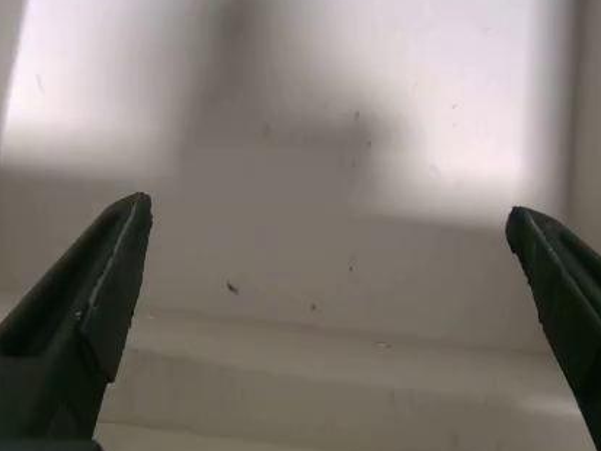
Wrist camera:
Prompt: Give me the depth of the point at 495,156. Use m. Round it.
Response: 0.27 m, roughly.

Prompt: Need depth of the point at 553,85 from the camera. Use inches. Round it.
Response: Maybe 10 in.

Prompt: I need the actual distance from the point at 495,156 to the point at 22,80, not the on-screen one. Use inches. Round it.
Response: 10 in or so.

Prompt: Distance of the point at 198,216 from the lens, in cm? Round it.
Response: It's roughly 26 cm from the lens.

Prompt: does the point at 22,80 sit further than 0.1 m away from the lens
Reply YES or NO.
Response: YES.

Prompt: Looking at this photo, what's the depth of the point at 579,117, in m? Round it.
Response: Approximately 0.26 m.

